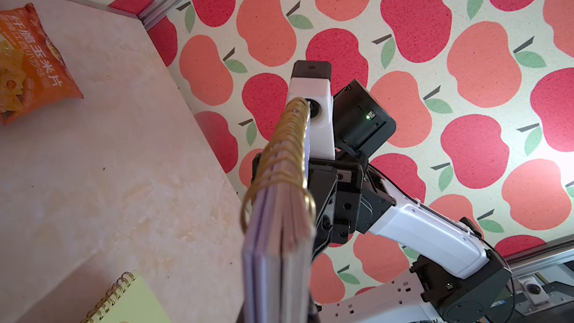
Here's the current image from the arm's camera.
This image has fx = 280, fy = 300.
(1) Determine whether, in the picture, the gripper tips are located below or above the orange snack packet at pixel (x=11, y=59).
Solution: Below.
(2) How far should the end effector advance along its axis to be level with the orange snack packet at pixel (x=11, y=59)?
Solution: Around 26.8 cm.
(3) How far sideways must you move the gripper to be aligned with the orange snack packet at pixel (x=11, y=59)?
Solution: Left by 30.1 cm.
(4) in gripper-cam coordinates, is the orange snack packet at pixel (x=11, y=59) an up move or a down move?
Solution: Up.
